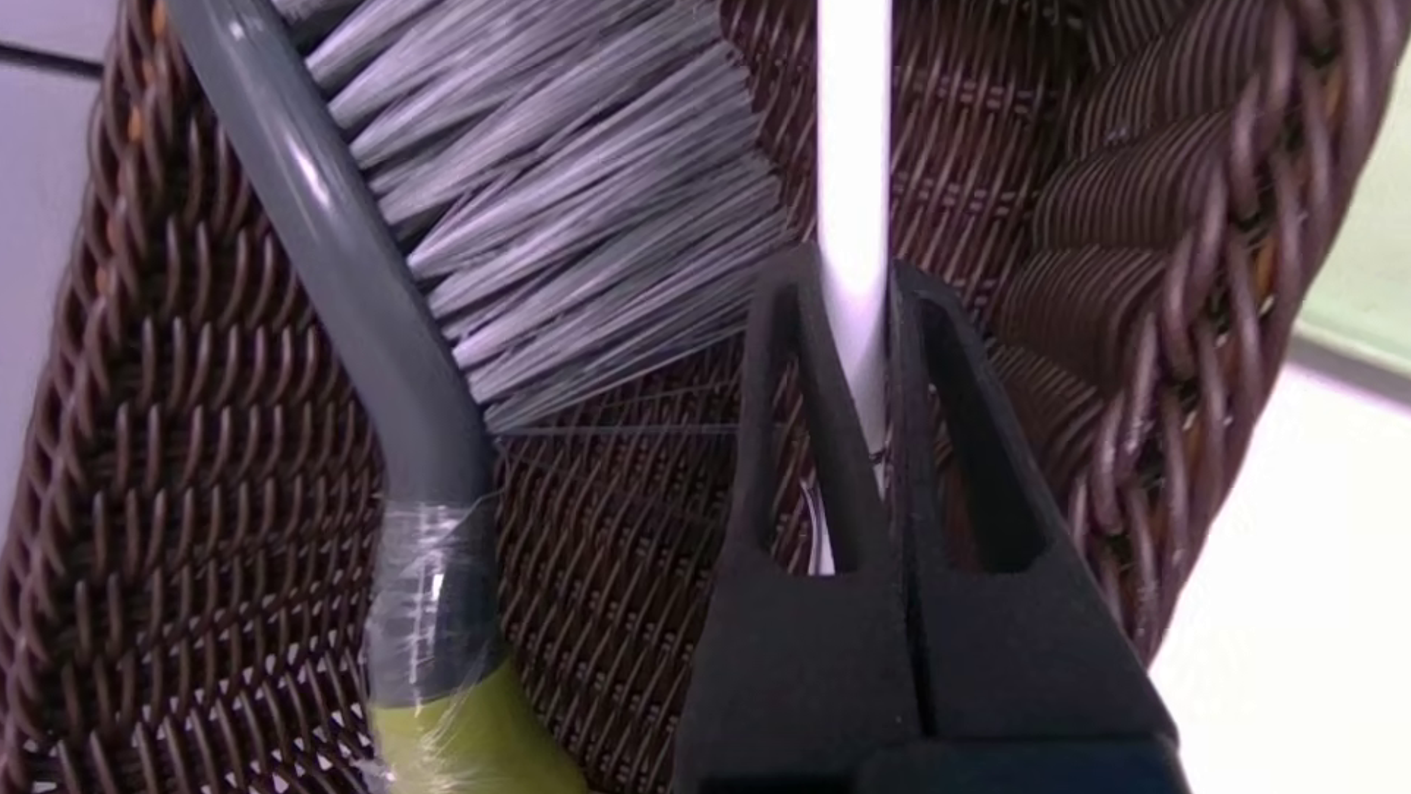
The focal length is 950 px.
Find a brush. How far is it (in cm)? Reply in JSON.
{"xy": [471, 75], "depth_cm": 13.0}
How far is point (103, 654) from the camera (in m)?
0.201
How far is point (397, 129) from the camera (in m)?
0.129
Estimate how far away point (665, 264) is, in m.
0.143
